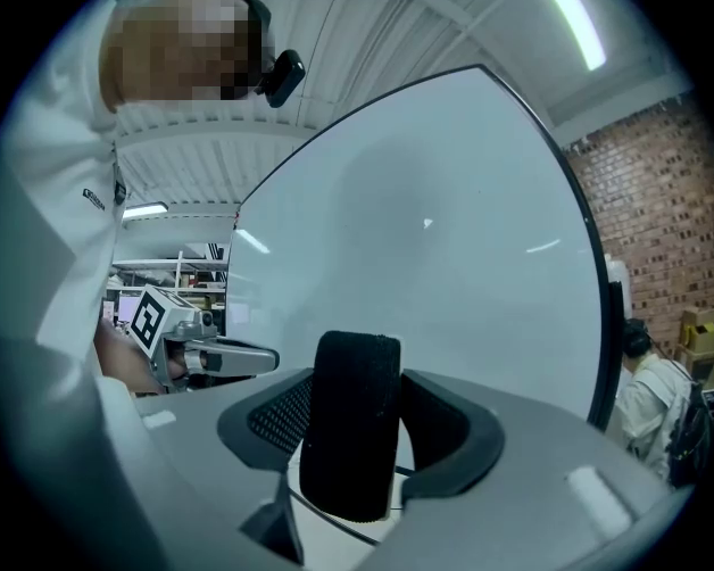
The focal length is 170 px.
[request] camera to the eraser at (353, 420) distance pls
A: 87 mm
B: 47 mm
C: 25 mm
D: 14 mm
[reply] A
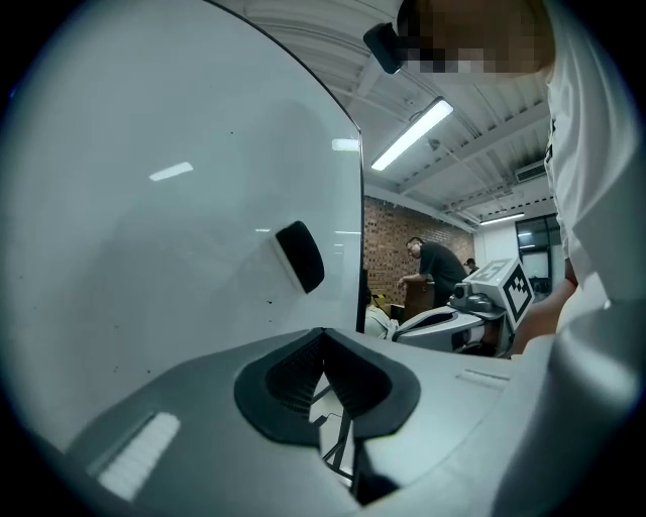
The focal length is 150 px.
[request] camera to the eraser at (300, 255) distance pls
A: 401 mm
B: 266 mm
C: 177 mm
[reply] B
